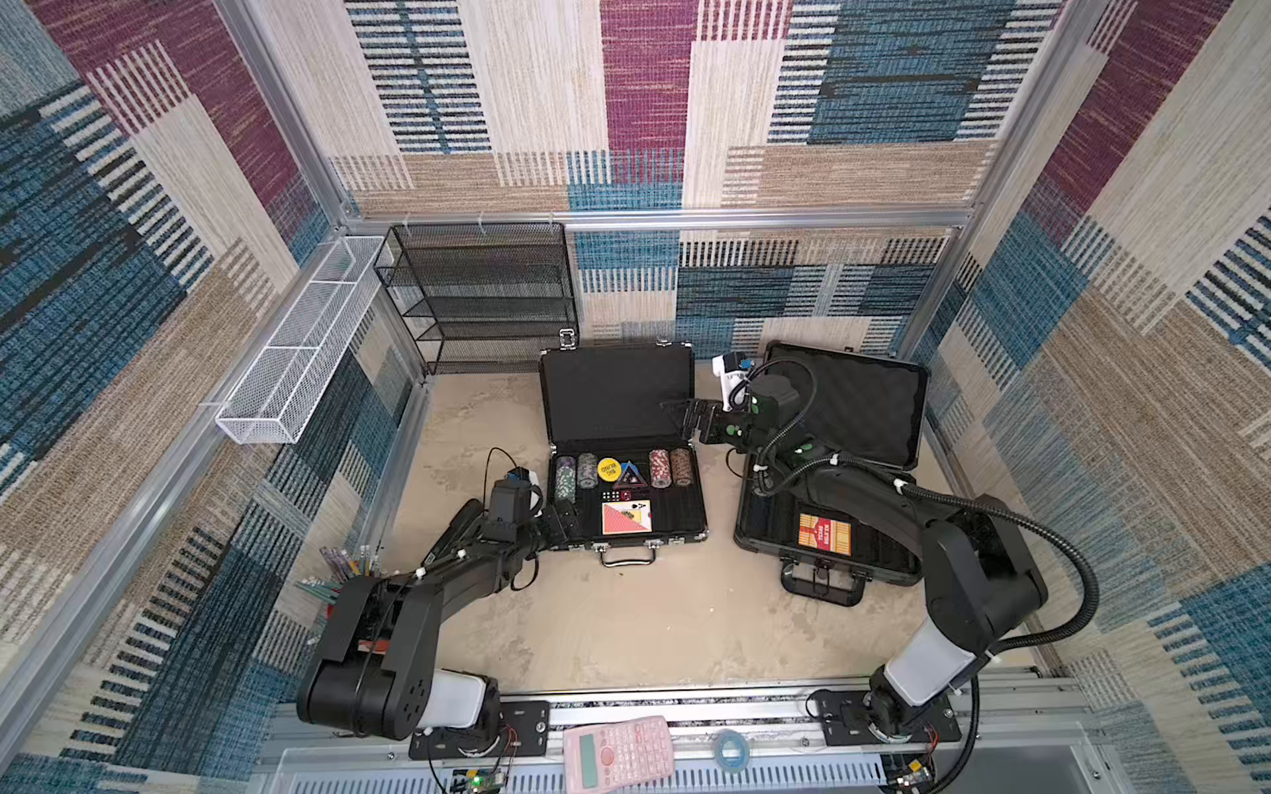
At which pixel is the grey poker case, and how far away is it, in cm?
(826, 541), 90.4 cm
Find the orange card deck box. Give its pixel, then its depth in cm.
(825, 534), 91.5 cm
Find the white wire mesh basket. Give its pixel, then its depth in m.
(271, 402), 0.713 m
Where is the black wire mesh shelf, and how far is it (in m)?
(480, 293), 1.116 m
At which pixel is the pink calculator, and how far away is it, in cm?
(598, 759), 70.9 cm
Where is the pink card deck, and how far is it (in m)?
(619, 517), 0.945 m
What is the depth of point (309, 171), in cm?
85.4
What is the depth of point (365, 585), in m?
0.474
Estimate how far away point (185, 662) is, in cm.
62.3
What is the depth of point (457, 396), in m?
1.206
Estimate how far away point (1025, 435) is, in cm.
86.9
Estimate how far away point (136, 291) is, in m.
0.565
